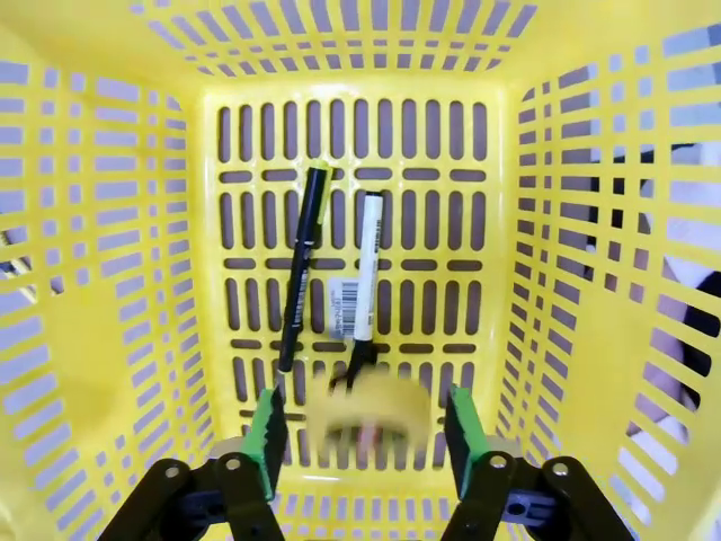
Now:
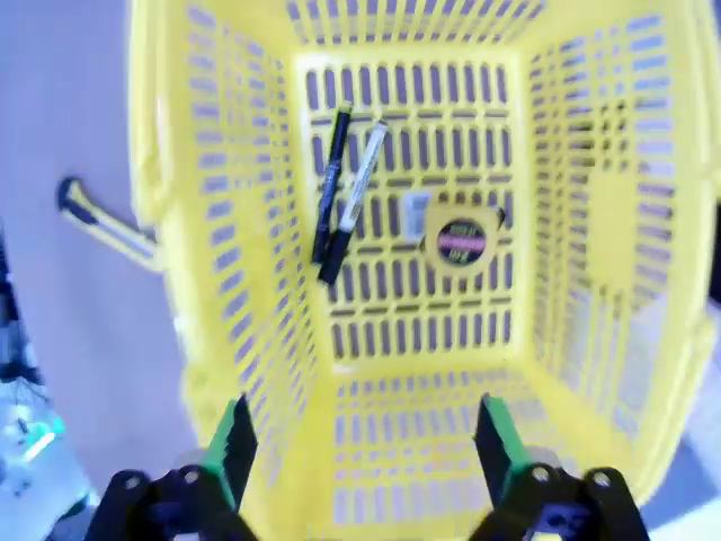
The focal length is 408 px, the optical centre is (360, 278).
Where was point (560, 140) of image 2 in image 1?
[550, 222]
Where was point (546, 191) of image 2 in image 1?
[525, 291]
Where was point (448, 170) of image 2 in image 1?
[394, 250]
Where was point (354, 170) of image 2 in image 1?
[269, 245]
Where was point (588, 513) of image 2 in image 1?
on the gripper
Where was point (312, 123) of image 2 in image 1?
[221, 177]
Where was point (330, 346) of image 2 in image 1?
hidden
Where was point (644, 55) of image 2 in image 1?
[697, 101]
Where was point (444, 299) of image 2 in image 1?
hidden
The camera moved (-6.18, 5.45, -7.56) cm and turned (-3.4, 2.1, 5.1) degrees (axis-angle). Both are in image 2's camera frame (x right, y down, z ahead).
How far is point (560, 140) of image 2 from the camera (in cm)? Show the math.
Same point in image 1: (550, 222)
Lens distortion: too large to triangulate
Depth by eye: about 25.9 cm
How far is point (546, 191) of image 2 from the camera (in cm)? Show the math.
Same point in image 1: (525, 291)
Lens distortion: too large to triangulate
Depth by eye: about 28.9 cm
